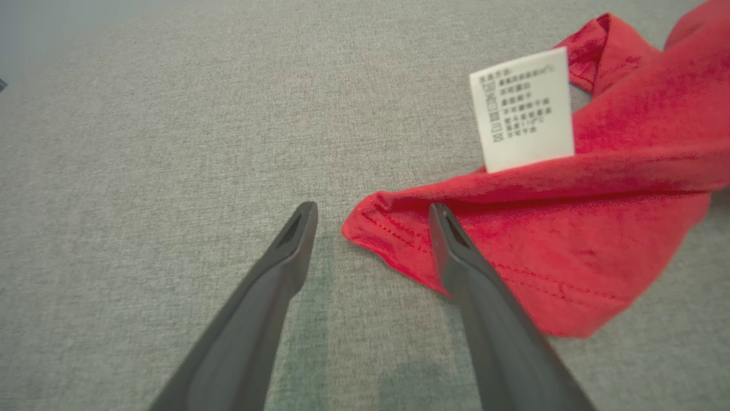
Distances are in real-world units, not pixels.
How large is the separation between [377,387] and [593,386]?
0.074 meters

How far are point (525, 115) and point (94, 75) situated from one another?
0.294 metres

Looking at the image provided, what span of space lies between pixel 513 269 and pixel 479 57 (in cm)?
13.8

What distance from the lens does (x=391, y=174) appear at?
5.23 inches

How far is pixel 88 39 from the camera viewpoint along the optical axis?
0.247m

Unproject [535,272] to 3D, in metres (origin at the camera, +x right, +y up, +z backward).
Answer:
(0.059, -0.026, -0.096)

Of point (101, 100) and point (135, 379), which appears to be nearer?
point (135, 379)

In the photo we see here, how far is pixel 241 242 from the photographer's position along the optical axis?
4.77 inches

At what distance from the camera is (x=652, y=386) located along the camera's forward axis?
0.090 m

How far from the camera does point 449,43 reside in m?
0.185

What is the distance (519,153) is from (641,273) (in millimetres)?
57

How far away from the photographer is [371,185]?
0.131 meters

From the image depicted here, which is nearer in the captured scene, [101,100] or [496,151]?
[496,151]

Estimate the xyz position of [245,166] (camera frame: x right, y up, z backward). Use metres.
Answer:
(-0.061, 0.016, -0.141)

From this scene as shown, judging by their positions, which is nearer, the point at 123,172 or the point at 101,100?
the point at 123,172

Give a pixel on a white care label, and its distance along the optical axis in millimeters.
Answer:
[525, 108], 84 millimeters

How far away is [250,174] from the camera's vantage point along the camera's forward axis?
139 mm

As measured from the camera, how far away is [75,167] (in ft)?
0.499
